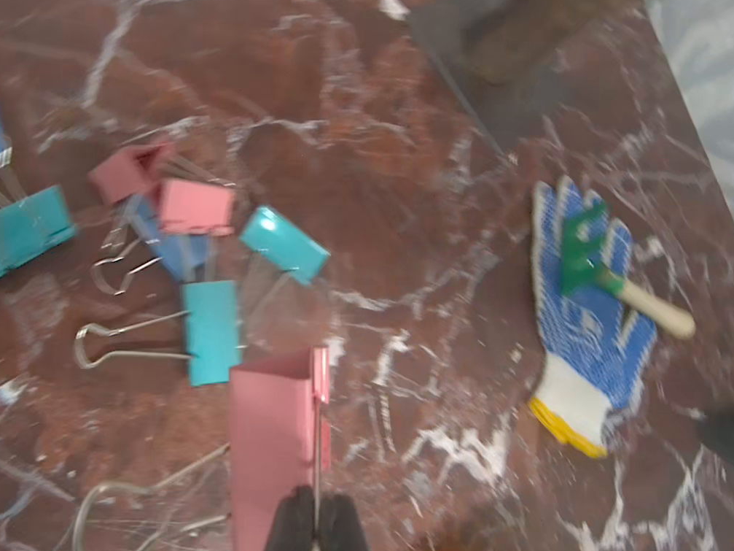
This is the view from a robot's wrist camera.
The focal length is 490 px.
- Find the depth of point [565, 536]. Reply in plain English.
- That's 14.6 inches.
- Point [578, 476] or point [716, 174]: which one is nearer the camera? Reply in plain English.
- Closer: point [578, 476]
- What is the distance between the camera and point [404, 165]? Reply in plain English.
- That's 15.2 inches.
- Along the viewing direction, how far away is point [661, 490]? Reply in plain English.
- It's roughly 17.1 inches from the lens.
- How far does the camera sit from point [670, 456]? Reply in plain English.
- The camera is 17.8 inches from point [670, 456].
